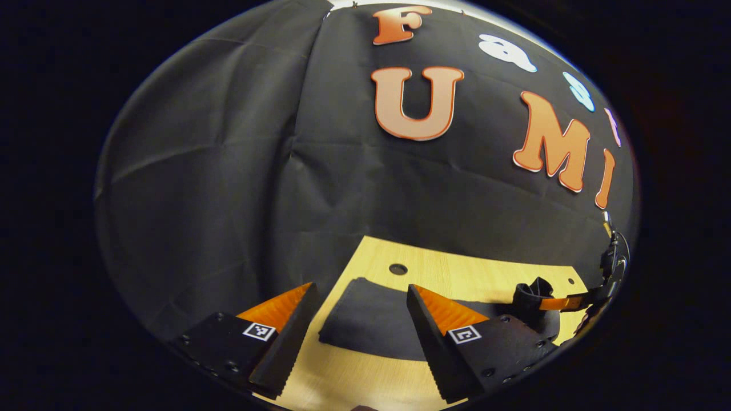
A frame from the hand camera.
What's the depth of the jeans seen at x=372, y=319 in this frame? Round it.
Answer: Its depth is about 31 centimeters.
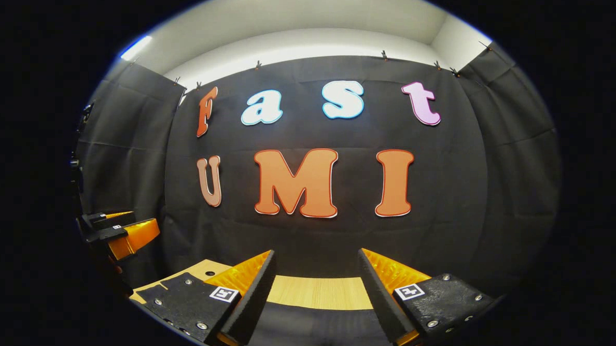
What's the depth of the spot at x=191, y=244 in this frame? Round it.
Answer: Its depth is about 73 centimeters.
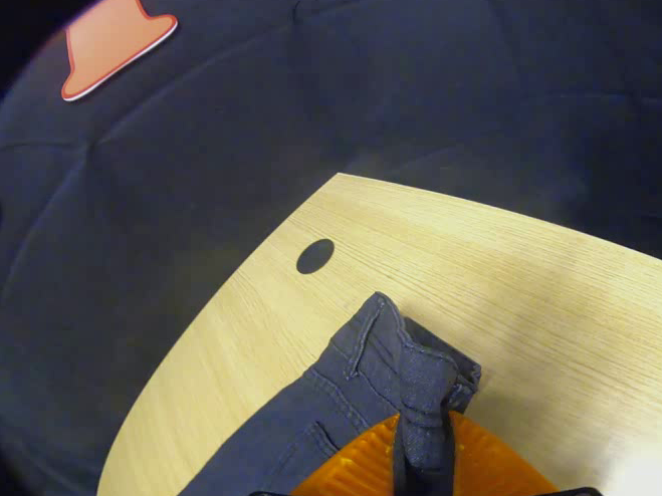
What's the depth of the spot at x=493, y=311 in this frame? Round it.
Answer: Its depth is about 21 centimeters.
